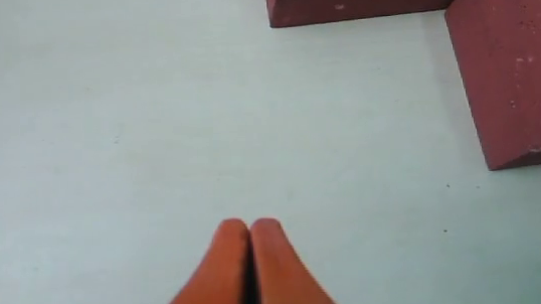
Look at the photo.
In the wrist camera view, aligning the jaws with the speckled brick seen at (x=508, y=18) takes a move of 16.4 centimetres right and 2.5 centimetres up.
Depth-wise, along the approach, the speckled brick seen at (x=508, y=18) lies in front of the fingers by 21.6 centimetres.
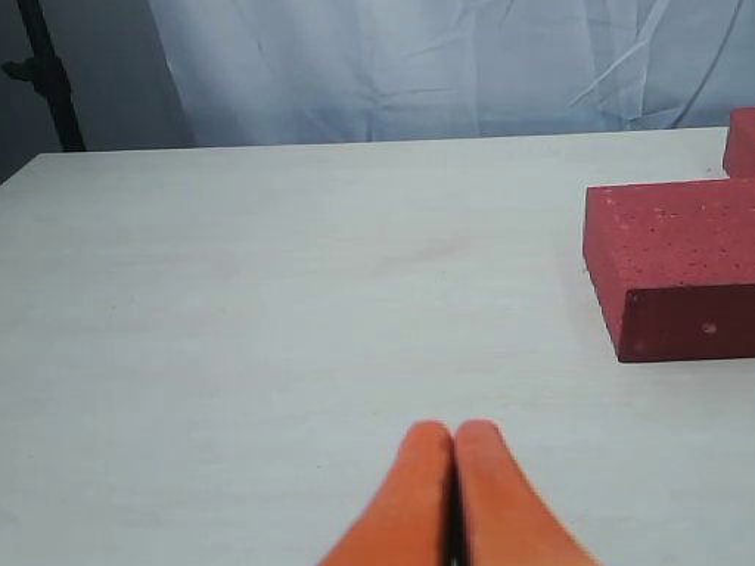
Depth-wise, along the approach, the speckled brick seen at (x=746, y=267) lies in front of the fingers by 26.1 centimetres.
